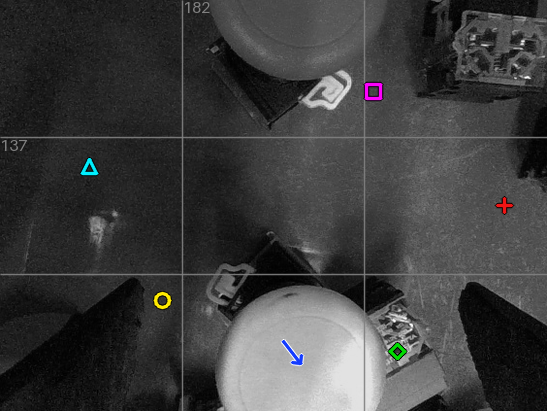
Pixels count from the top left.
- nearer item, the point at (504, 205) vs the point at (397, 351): the point at (397, 351)
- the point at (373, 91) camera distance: 6.4 in
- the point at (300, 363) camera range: 3.3 in
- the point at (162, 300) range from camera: 6.1 in
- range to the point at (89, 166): 5.9 in
